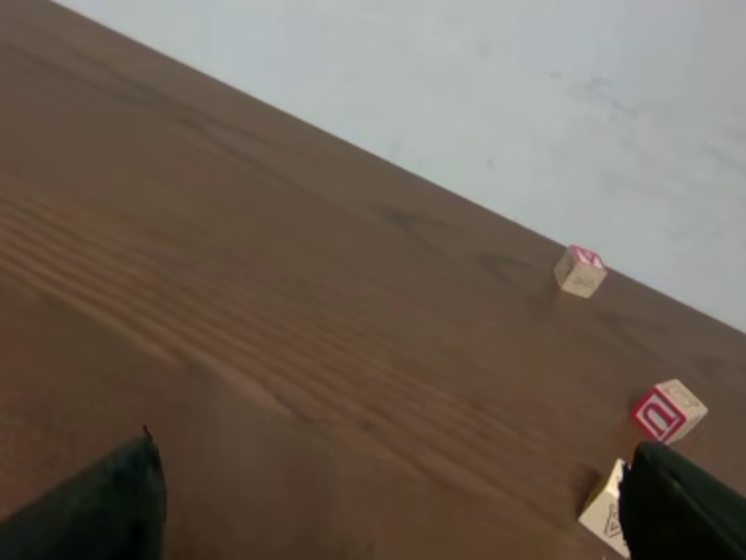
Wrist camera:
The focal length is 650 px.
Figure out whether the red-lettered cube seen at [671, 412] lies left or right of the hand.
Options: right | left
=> right
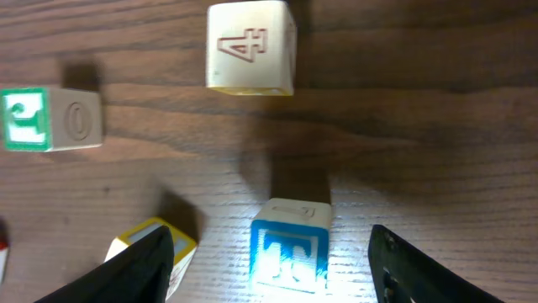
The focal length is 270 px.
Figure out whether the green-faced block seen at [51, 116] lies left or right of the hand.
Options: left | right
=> left
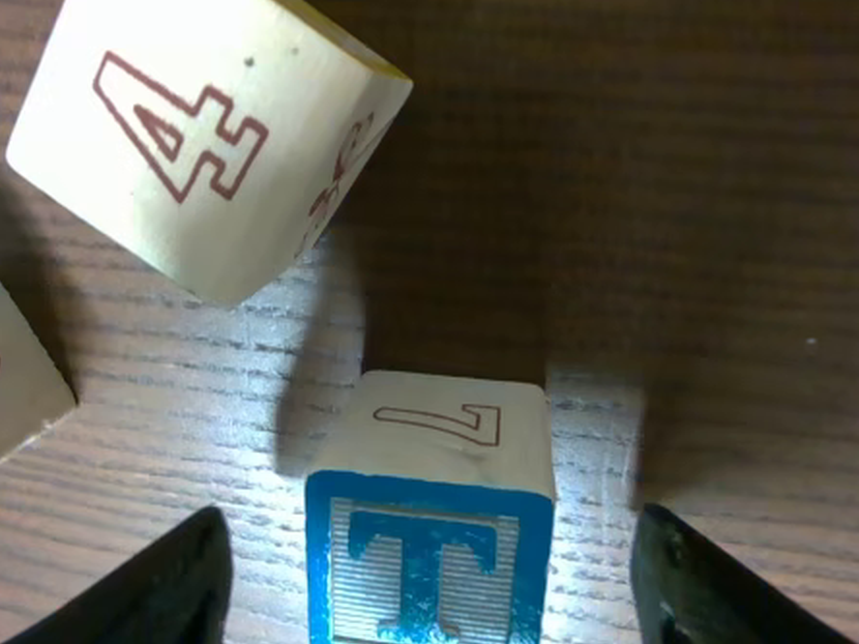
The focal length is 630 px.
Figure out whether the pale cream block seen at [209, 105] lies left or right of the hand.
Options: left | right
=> left
